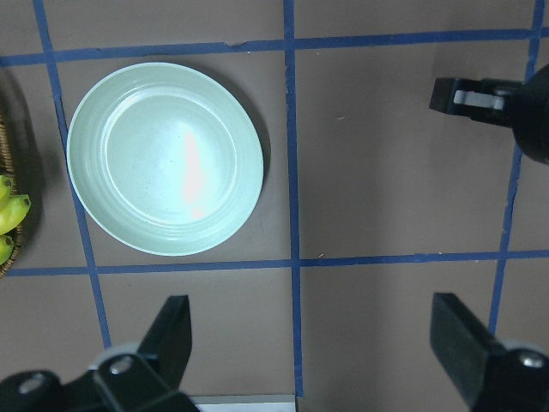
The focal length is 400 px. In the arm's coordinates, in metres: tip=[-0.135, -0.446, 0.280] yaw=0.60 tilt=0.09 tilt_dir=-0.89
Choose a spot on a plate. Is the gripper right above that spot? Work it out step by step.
Plate: at (165, 158)
Where the gripper would land: (295, 162)
Gap right in the image ≈ -0.138 m
Gap up in the image ≈ 0.009 m
Image right, in the arm's axes = (cos(yaw), sin(yaw)) = (cos(0.60), sin(0.60)) = (0.825, 0.565)
Image up, in the arm's axes = (-sin(yaw), cos(yaw)) = (-0.565, 0.825)
Move = gap right * image right + gap up * image up = -0.138 * (0.825, 0.565) + 0.009 * (-0.565, 0.825) = (-0.119, -0.071) m
Goal = tip + move = (-0.135, -0.446) + (-0.119, -0.071) = (-0.254, -0.517) m
Distance to move = sqrt((-0.119)^2 + (-0.071)^2) = 0.139 m
Lined up (within 0.02 m)? 0.139 >= 0.02, so no
